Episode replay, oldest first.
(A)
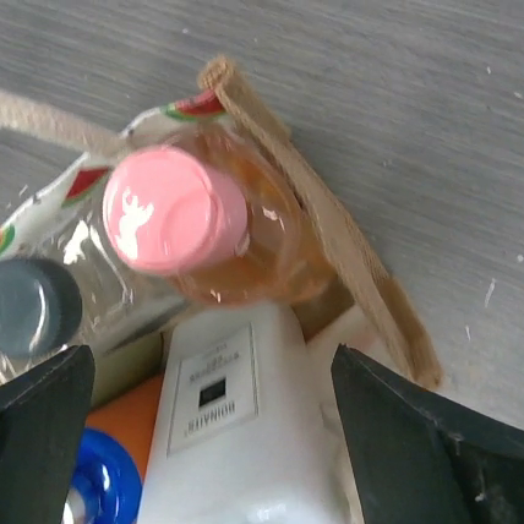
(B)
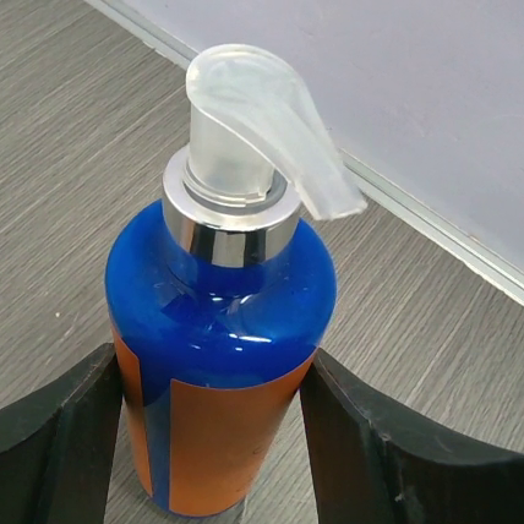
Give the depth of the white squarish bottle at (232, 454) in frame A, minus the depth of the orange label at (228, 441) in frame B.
54 mm

